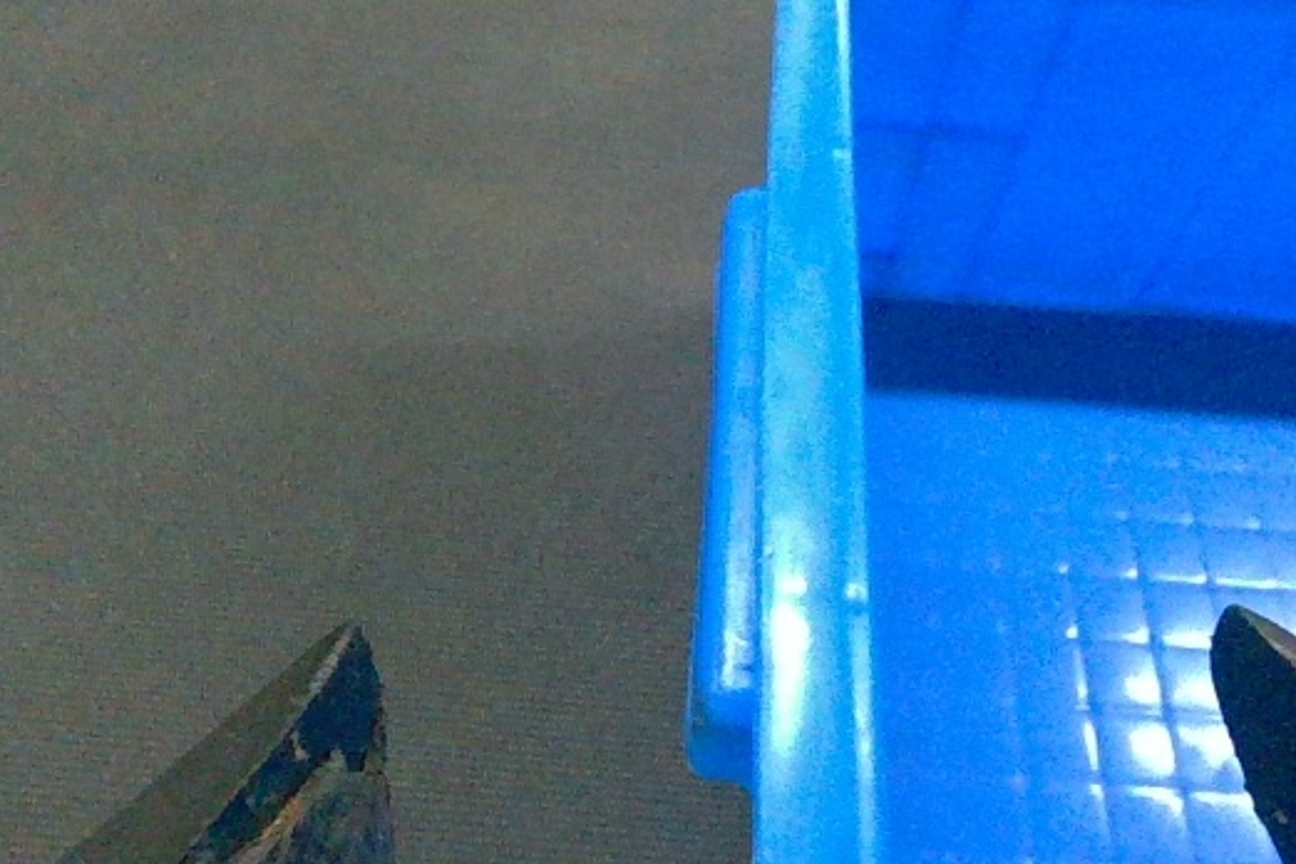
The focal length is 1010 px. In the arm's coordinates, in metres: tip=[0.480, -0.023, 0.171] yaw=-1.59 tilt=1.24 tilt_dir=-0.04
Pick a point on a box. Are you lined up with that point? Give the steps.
Box: at (1133, 309)
Going straight down, the gripper lands at: (776, 749)
Gap right in the picture ~ 0.156 m
Gap up in the picture ~ 0.224 m
Picture right, in the arm's axes = (cos(yaw), sin(yaw)) = (cos(-1.59), sin(-1.59)) = (-0.019, -1.000)
Picture up, in the arm's axes = (-sin(yaw), cos(yaw)) = (1.000, -0.019)
Move = gap right * picture right + gap up * picture up = 0.156 * (-0.019, -1.000) + 0.224 * (1.000, -0.019) = (0.221, -0.160) m
Goal = tip + move = (0.480, -0.023) + (0.221, -0.160) = (0.701, -0.183) m
Length of the move = sqrt(0.221**2 + (-0.160)**2) = 0.273 m
Lined up (within 0.02 m)? 0.273 >= 0.02, so no
